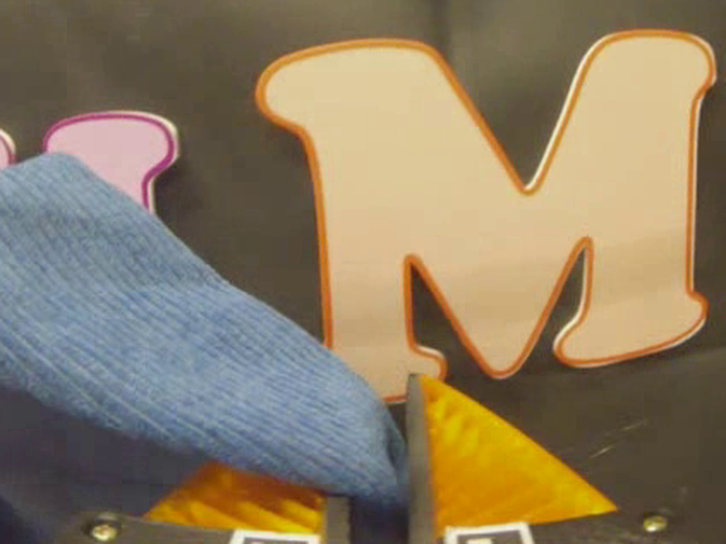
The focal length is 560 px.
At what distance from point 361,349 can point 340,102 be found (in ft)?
0.632

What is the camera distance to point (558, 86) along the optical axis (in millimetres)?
342

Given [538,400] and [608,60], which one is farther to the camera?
[538,400]

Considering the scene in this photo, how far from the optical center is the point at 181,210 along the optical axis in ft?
1.229

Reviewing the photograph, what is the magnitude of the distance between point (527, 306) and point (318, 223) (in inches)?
6.31

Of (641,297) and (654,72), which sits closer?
(654,72)

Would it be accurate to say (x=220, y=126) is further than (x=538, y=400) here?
No

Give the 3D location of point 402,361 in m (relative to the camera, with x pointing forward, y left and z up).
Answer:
(0.388, -0.028, -0.073)

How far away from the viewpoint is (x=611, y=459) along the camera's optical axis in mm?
432

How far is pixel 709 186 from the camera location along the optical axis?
36.4 centimetres

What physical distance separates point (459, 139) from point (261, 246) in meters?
0.158

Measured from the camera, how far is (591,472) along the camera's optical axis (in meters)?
0.435

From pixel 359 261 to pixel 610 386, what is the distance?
0.241 meters

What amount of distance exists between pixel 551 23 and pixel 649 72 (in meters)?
0.085

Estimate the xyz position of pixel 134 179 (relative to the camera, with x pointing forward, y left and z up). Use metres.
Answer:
(0.365, 0.165, 0.069)

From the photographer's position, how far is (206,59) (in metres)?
0.345

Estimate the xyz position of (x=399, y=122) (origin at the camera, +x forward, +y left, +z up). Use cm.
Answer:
(33.0, -2.3, 10.5)

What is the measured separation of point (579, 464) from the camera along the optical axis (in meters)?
0.432

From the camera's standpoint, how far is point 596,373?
410 millimetres

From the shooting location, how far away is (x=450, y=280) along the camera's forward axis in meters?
0.367

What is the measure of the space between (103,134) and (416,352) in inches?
11.28
